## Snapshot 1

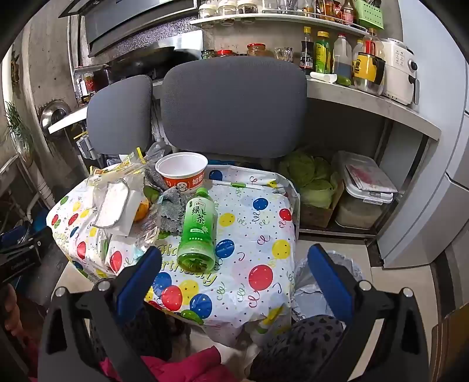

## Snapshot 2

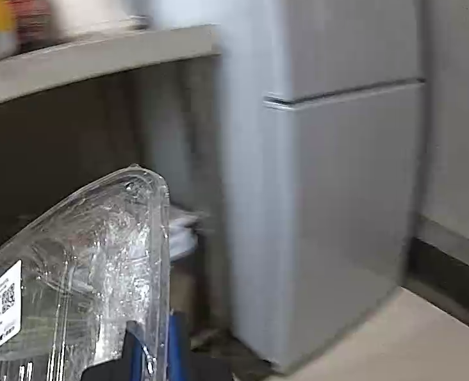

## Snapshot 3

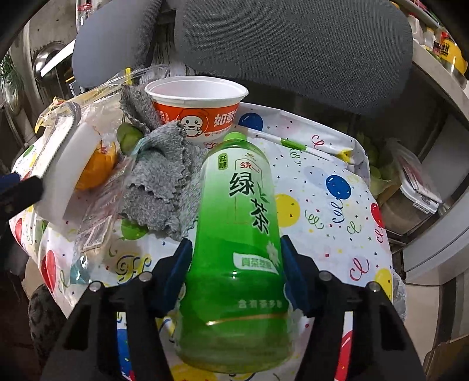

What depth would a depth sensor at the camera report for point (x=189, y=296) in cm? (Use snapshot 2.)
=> 80.8
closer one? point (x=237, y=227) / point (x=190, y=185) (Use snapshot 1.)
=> point (x=237, y=227)
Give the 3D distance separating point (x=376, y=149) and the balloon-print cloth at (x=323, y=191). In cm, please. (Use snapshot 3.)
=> 59.6
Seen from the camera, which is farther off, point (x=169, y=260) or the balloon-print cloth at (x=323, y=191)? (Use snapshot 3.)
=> balloon-print cloth at (x=323, y=191)
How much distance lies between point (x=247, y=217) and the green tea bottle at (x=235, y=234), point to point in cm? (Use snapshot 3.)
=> 1.3
